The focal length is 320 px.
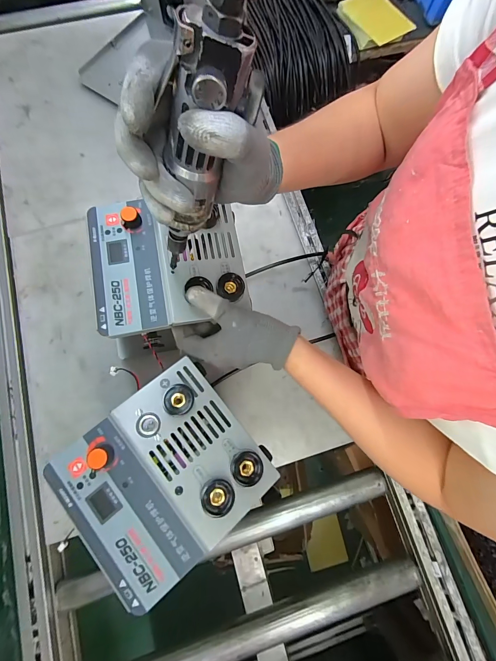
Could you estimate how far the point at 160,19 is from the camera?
2.485ft

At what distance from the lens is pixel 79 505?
0.30 meters

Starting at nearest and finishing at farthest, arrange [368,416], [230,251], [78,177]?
[368,416]
[230,251]
[78,177]

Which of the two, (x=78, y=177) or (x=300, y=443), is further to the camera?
(x=78, y=177)

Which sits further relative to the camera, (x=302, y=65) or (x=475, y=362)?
(x=302, y=65)

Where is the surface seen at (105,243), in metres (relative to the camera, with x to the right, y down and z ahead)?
(-0.160, -0.102, 0.352)

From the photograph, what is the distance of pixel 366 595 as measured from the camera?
56.0cm

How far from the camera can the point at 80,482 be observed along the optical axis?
306mm

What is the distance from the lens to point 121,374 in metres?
0.62

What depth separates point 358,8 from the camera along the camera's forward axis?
79.4cm

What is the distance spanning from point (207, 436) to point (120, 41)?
3.154ft

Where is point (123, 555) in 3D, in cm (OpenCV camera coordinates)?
(-11.0, 19.5, 30.0)

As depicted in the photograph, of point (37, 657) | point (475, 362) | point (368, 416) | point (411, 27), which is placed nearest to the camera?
point (475, 362)

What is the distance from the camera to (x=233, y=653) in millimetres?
545

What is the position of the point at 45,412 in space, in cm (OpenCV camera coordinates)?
(-36.8, 14.2, 59.6)

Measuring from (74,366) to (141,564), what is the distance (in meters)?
0.42

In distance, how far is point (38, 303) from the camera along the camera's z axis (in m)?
0.64

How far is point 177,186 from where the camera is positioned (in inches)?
8.23

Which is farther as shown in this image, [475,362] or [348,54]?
[348,54]

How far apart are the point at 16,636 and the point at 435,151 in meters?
0.83

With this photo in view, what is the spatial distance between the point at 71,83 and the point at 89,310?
572 millimetres

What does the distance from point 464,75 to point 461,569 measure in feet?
2.29

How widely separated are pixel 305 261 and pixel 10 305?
61.6 cm
